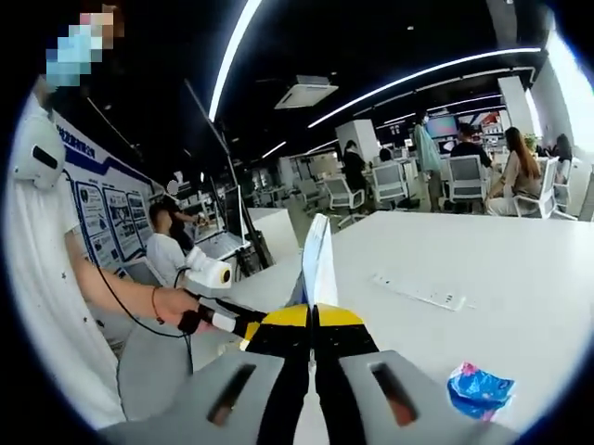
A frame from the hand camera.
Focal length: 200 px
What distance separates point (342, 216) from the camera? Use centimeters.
Maybe 411.7 centimeters.

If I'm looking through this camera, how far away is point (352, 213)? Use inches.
141.3 inches.

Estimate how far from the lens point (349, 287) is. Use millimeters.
The depth is 565 millimeters.

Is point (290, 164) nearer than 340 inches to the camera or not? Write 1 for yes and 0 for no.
1

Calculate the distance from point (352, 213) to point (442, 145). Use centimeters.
The distance is about 210.5 centimeters.

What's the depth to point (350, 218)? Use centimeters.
The depth is 371.0 centimeters.

